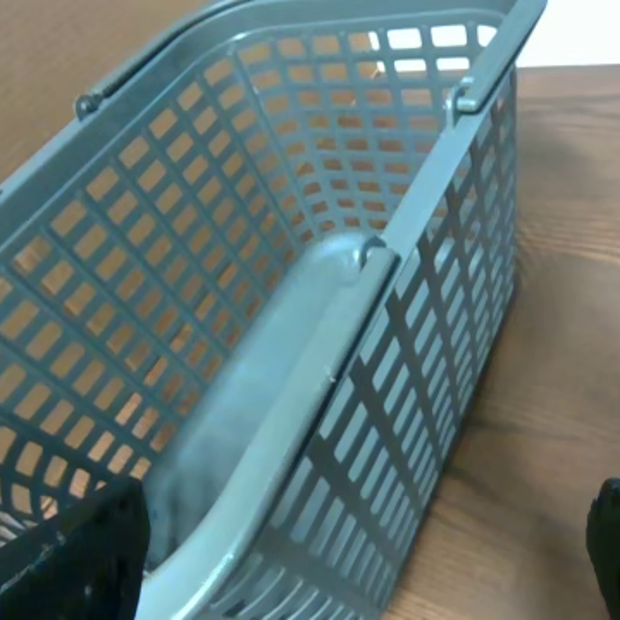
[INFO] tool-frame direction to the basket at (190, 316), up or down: down
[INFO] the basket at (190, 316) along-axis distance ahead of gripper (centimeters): 35.9
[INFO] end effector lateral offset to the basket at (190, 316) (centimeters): 14.9 to the left
